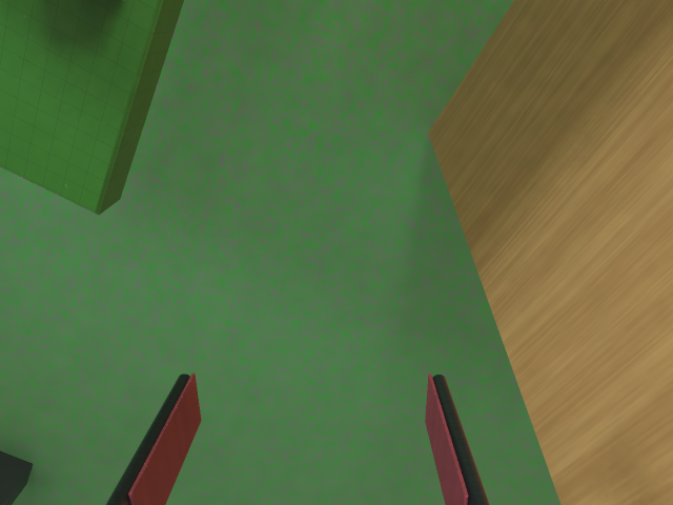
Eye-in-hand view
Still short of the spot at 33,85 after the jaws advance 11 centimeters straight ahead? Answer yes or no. yes
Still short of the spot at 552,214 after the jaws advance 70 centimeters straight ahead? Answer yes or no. no
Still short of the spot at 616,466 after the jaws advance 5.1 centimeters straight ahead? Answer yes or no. yes
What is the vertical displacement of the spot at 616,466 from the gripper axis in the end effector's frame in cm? Looks like 12.6 centimeters down.
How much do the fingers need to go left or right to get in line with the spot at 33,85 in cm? I'd say 15.7 centimeters left.
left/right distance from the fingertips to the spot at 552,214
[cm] 22.6 centimeters right or so.
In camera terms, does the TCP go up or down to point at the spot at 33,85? Up, in its own frame.
